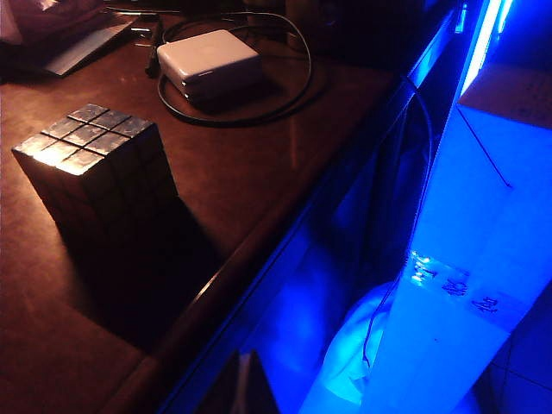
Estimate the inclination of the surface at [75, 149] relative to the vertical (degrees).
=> 90
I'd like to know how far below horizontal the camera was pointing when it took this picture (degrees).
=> 44
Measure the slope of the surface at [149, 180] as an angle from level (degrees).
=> 89
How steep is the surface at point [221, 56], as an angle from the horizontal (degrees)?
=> 2
